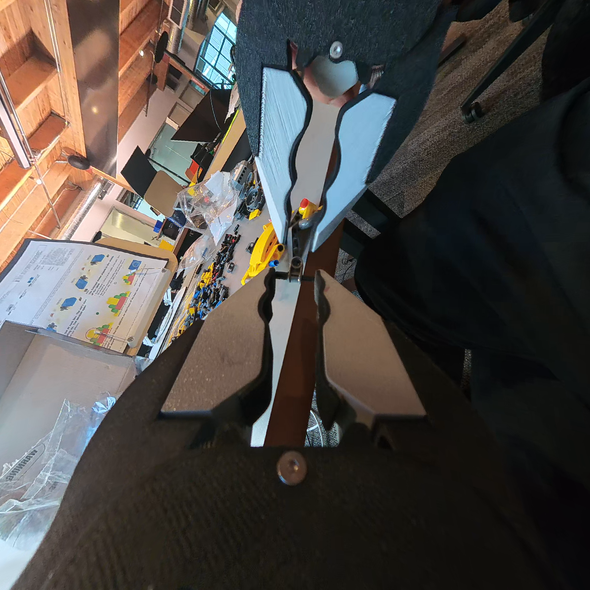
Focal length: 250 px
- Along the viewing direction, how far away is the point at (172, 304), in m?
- 0.796 m
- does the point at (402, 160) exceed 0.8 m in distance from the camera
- yes
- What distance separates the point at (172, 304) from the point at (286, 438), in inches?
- 29.5 in
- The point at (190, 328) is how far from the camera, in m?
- 0.090 m
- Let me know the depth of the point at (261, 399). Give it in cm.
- 7.3 cm
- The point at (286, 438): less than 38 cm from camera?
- yes
